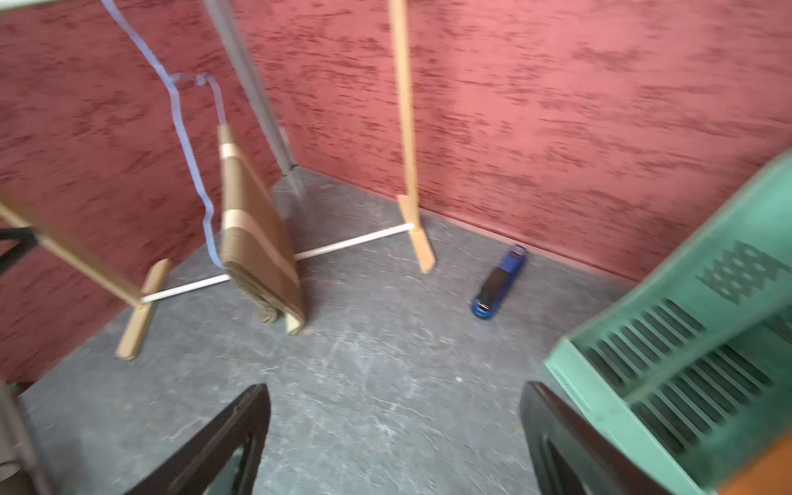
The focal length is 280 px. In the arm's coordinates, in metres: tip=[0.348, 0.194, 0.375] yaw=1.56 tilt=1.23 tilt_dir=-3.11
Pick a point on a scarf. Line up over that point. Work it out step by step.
Scarf: at (253, 231)
Spot straight below the gripper: (425, 493)
Offset right in the picture ~ -0.229 m
Offset up in the picture ~ 0.269 m
Picture right, in the arm's axes = (cos(yaw), sin(yaw)) = (cos(1.56), sin(1.56)) = (0.011, 1.000)
Picture up, in the arm's axes = (-sin(yaw), cos(yaw)) = (-1.000, 0.011)
Move = offset right * picture right + offset up * picture up = -0.229 * (0.011, 1.000) + 0.269 * (-1.000, 0.011) = (-0.272, -0.226) m
New position = tip + move = (0.348, 0.194) + (-0.272, -0.226) = (0.076, -0.032) m
Distance to move = sqrt((-0.272)**2 + (-0.226)**2) = 0.354 m
Lined up to begin with (within 0.02 m)? 0.354 >= 0.02, so no
